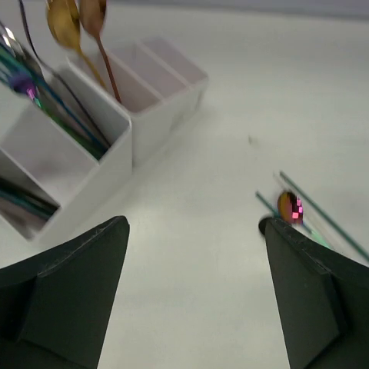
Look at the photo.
How much approach distance remains between the fingertips and the white caddy seen at 110,154? (Unit: centimeters) -> 12.6
To get my fingers lined up with the white caddy seen at 110,154, which way and how far do I move sideways? (Unit: centimeters) -> 8.9 left
